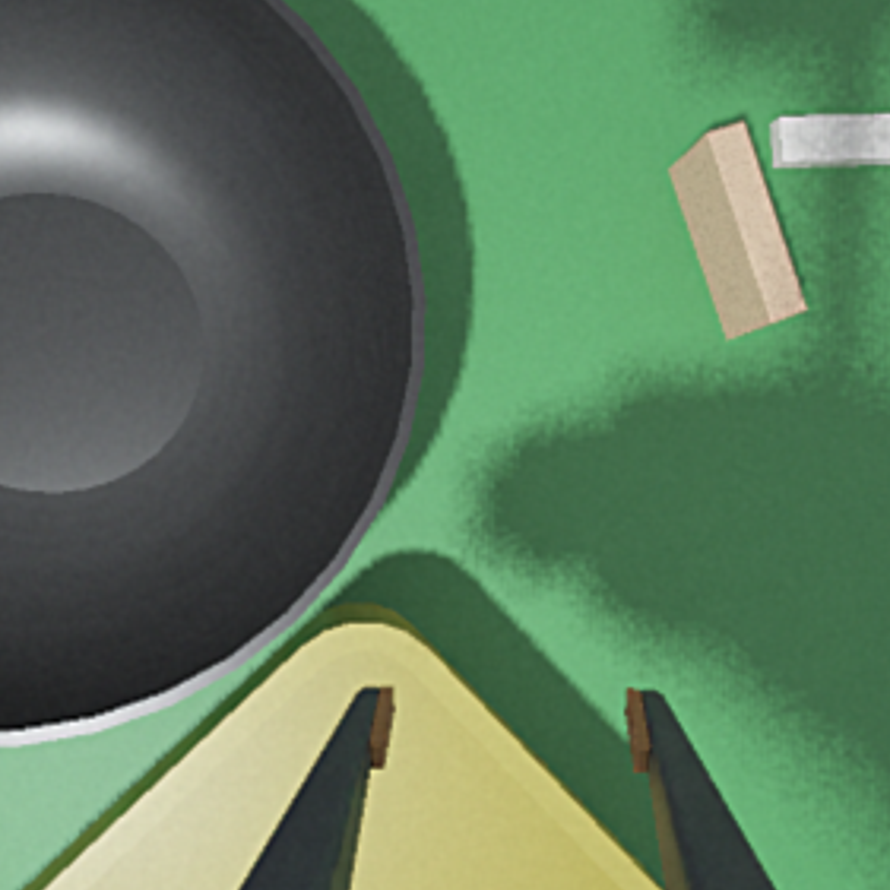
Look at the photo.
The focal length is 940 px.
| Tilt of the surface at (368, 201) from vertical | 25 degrees |
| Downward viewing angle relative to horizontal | 82 degrees |
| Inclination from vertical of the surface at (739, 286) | 0 degrees |
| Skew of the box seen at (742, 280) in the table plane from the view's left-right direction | 69 degrees |
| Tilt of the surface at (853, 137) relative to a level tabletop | 0 degrees |
